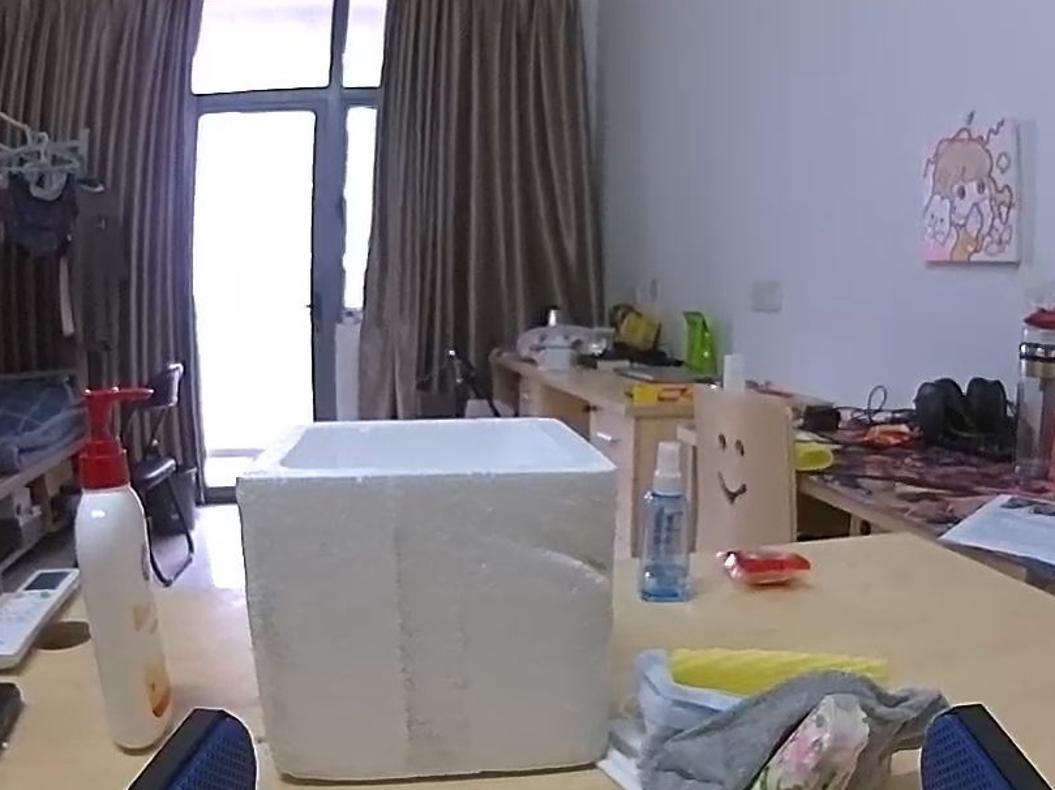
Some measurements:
In this shot, the vertical image direction of the red packet with respect to the grey sock is up.
Carrying the red packet to the remote means a horizontal move to the left in the frame.
From the light blue mask seen at <660, 705>, the spot where the blue spray bottle seen at <667, 529> is lies, in the camera's frame, 29 millimeters to the right, 67 millimeters up and 269 millimeters forward.
In terms of distance from the viewer, the blue spray bottle seen at <667, 529> is, compared with the lotion pump bottle seen at <119, 601>, farther.
Since the white foam box seen at <432, 588> won't move, the light blue mask must go to the left in the image to meet it.
For the lotion pump bottle seen at <119, 601> to get to the light blue mask, it must be dragged across the image to the right.
With respect to the floral pouch, the white foam box seen at <432, 588> is positioned to the left in the frame.
